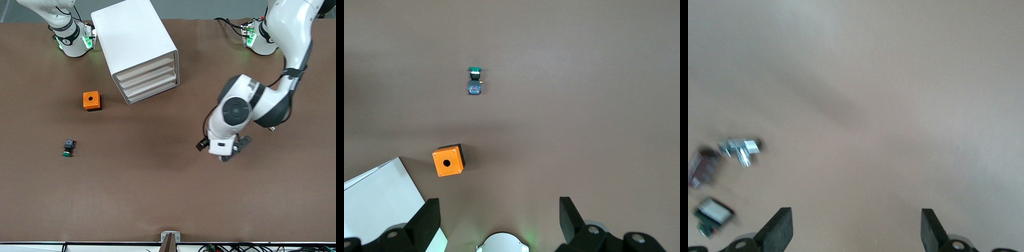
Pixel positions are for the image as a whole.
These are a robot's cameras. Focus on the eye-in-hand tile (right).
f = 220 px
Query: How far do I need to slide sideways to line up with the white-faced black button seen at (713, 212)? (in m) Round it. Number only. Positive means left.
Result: 0.25
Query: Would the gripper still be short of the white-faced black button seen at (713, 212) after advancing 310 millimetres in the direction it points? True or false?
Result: False
